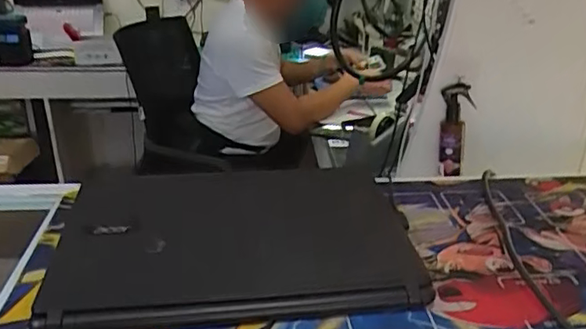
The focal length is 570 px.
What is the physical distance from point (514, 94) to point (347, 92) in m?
0.868

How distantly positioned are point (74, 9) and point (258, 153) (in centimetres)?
68.0

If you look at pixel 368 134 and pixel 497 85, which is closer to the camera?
pixel 497 85

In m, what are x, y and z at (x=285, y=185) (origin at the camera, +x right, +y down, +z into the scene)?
(-0.009, 0.026, 0.729)

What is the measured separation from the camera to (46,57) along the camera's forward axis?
5.227 ft

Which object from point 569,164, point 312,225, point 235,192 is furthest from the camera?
point 569,164

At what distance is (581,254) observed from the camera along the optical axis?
58.5cm

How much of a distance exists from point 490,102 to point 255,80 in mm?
748

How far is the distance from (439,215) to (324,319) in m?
0.220

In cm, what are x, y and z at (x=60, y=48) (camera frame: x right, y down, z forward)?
(-65.6, -32.9, 161.9)

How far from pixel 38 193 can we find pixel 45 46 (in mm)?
1107

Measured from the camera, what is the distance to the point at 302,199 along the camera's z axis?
767mm

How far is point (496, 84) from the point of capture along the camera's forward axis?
86.7cm

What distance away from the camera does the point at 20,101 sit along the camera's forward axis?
5.614ft

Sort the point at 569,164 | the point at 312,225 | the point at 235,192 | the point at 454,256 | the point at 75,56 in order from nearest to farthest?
1. the point at 454,256
2. the point at 235,192
3. the point at 312,225
4. the point at 569,164
5. the point at 75,56

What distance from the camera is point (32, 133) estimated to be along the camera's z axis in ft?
5.989

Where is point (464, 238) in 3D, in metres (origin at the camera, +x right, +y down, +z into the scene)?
(0.183, 0.079, 0.613)

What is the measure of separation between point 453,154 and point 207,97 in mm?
848

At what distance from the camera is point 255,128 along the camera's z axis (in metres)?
1.713

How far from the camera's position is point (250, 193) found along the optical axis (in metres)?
0.738

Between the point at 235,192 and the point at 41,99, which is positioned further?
the point at 41,99

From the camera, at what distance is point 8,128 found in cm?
183.5

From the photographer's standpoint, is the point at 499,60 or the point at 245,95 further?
the point at 245,95
